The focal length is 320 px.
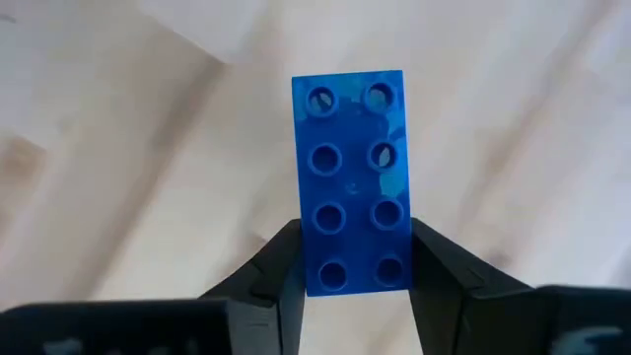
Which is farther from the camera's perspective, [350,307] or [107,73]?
[350,307]

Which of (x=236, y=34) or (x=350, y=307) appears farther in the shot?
(x=350, y=307)

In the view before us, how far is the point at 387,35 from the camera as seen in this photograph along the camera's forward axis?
0.137 m

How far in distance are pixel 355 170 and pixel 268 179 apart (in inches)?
2.32

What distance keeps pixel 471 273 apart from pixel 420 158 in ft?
0.277

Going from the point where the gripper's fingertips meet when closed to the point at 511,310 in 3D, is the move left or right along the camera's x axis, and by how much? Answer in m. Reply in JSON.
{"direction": "right", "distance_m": 0.018}

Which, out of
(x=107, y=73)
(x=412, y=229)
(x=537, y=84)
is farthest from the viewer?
(x=537, y=84)

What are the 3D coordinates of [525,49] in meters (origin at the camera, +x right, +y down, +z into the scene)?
(0.093, -0.059, 0.145)

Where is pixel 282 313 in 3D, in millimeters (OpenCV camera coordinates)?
(-8, 29, 68)

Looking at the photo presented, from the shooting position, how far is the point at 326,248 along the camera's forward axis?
0.091 metres

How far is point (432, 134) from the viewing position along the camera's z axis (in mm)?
145

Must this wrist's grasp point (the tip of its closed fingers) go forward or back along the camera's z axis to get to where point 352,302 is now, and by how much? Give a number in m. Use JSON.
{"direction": "forward", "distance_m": 0.041}

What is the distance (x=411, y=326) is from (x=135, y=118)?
0.157 metres

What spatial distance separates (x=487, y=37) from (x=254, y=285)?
0.475ft

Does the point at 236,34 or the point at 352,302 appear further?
the point at 352,302

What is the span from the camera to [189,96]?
131mm

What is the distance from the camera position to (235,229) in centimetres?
14.0

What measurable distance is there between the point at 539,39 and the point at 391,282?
0.440 ft

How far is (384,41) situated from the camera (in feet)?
0.450

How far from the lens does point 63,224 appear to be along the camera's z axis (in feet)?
0.432

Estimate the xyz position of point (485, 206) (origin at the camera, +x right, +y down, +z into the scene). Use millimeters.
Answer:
(78, 14, 152)

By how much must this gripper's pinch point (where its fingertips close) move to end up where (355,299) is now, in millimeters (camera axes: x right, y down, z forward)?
(5, 39, 41)

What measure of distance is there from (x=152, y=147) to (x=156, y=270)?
0.053 metres

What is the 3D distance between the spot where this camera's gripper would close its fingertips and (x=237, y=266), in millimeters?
62

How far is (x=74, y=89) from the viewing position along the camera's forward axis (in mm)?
126

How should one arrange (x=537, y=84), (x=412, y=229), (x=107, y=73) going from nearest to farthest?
(x=412, y=229) < (x=107, y=73) < (x=537, y=84)

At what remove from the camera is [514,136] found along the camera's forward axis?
15.0 cm
